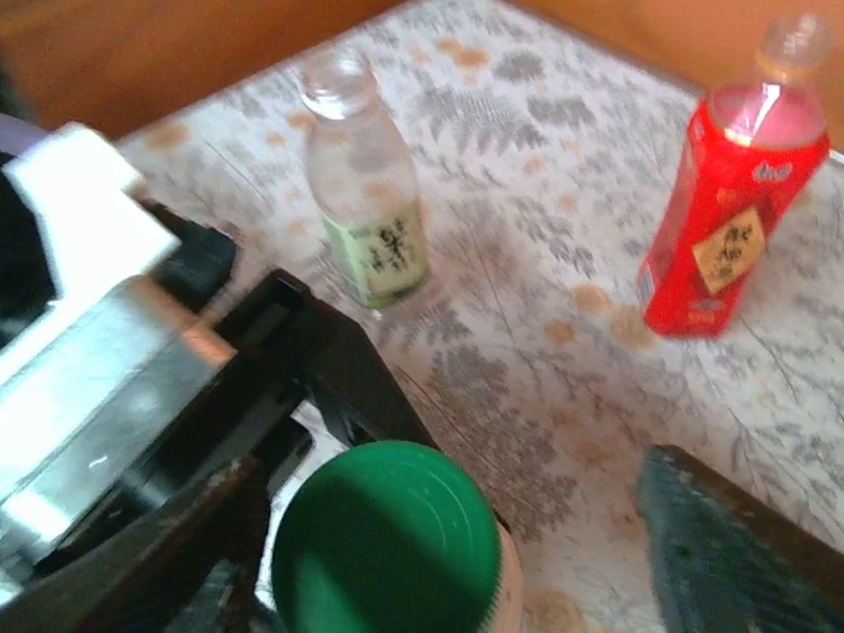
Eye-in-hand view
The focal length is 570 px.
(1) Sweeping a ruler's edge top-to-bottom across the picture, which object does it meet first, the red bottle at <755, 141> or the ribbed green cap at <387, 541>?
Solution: The red bottle.
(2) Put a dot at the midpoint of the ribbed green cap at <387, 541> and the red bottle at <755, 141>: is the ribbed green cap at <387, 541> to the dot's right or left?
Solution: Left.
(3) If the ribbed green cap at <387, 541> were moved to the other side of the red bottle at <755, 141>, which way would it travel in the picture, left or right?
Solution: Right.
